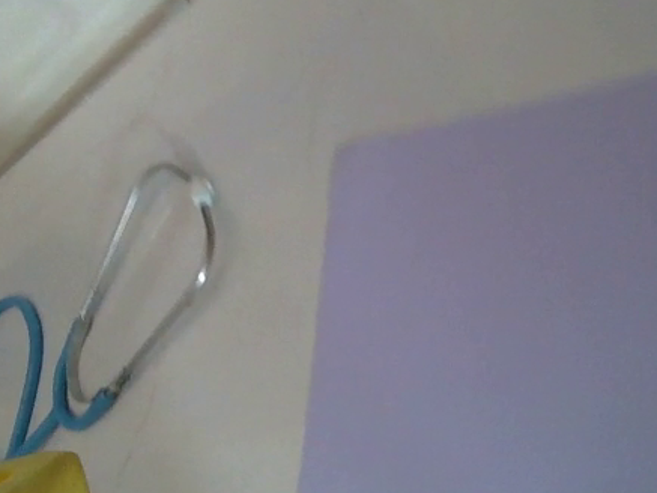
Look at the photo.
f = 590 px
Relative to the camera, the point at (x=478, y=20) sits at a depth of 0.265 metres.
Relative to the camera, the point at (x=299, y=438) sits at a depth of 0.269 metres.
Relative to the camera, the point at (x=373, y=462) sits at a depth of 0.240 metres.
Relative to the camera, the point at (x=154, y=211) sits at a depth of 0.397 metres.
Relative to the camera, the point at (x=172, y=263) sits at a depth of 0.369 metres.
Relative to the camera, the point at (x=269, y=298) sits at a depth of 0.306 metres.
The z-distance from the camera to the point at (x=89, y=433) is 0.382 metres.
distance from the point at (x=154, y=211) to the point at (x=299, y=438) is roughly 0.197 metres
